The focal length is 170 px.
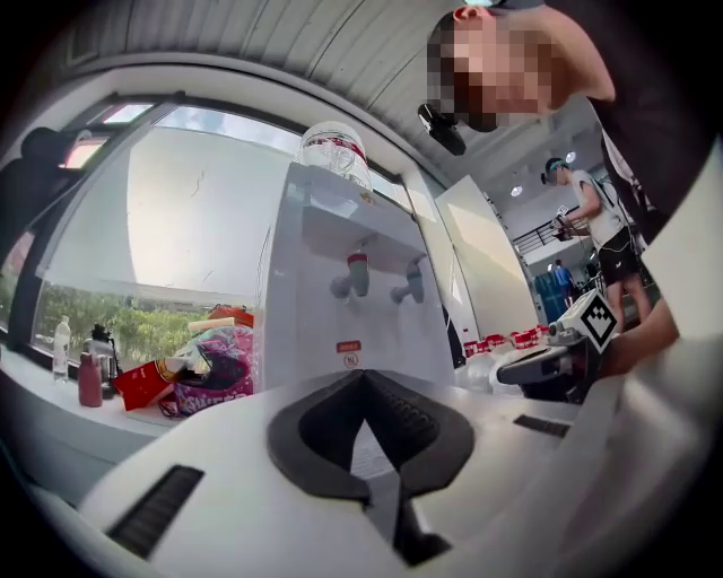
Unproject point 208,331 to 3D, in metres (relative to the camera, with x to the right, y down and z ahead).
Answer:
(-0.410, 0.119, 0.360)

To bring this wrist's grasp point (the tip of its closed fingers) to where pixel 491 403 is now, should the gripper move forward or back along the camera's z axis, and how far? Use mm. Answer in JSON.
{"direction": "back", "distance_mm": 57}

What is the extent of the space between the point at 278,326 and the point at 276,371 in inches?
1.49

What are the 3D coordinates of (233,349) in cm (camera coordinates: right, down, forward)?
(-31.9, 15.6, 35.4)

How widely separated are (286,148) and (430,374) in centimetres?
167.6

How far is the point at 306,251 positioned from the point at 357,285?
3.03 inches

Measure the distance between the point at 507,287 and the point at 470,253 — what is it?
387 millimetres

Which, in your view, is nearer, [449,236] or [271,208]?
[271,208]

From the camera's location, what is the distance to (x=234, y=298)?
1.973ft

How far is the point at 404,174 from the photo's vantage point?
1.863 m

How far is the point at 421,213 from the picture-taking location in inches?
63.81

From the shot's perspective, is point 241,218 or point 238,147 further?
point 238,147

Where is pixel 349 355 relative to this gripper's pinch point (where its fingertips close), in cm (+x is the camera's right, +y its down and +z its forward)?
(-2.2, 2.8, 8.5)

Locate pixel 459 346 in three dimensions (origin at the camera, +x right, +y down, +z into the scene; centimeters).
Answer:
(63.4, 38.3, 98.6)

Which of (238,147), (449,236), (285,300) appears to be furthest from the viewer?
(449,236)

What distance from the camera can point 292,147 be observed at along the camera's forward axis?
1130 mm

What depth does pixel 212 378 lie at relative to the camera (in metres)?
0.298

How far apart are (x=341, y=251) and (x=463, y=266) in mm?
1318

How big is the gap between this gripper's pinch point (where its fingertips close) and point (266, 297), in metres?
0.106

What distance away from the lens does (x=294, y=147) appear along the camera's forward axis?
1.147 meters

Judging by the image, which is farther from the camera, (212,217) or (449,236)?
(449,236)

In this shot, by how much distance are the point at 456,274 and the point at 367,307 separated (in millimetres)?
1286

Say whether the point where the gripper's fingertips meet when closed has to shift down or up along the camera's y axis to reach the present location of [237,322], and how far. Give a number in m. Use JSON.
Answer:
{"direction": "down", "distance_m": 0.062}

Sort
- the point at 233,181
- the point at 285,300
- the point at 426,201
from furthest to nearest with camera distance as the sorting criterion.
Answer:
the point at 426,201, the point at 233,181, the point at 285,300

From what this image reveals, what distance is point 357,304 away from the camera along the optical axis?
0.751 ft

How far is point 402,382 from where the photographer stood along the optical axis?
9.2 cm

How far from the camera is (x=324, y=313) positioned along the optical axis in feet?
0.636
